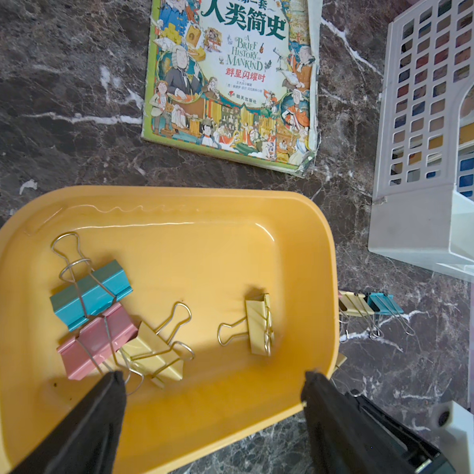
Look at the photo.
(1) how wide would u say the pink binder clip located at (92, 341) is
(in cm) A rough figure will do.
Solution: About 3 cm.
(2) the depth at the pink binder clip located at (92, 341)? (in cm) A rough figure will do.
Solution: About 19 cm.
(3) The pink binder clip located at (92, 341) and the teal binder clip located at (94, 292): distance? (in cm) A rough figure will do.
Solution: About 3 cm.
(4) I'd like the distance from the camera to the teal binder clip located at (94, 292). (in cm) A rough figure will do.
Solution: About 19 cm.
